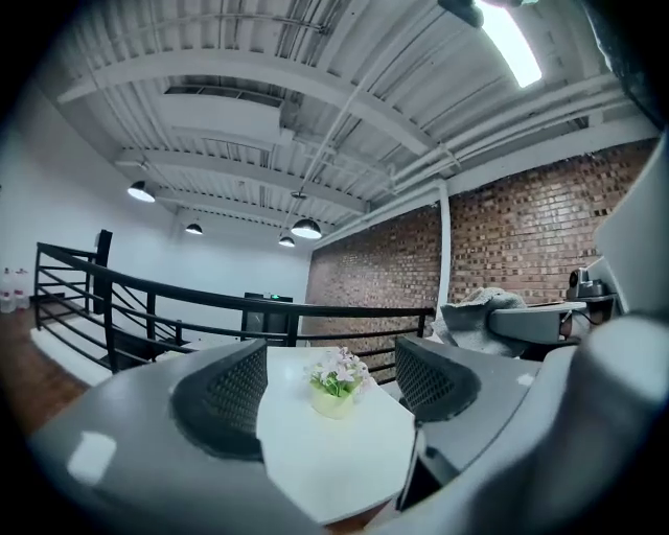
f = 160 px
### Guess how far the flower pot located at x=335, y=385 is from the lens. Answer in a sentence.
In this image, the depth of the flower pot located at x=335, y=385 is roughly 0.39 m.

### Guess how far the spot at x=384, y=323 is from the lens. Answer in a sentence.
In this image, the depth of the spot at x=384, y=323 is roughly 2.42 m.

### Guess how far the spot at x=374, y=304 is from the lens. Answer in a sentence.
In this image, the depth of the spot at x=374, y=304 is roughly 2.74 m.

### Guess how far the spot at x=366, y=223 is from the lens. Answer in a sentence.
In this image, the depth of the spot at x=366, y=223 is roughly 3.47 m.

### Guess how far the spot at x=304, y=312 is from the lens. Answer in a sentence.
In this image, the depth of the spot at x=304, y=312 is roughly 1.06 m.

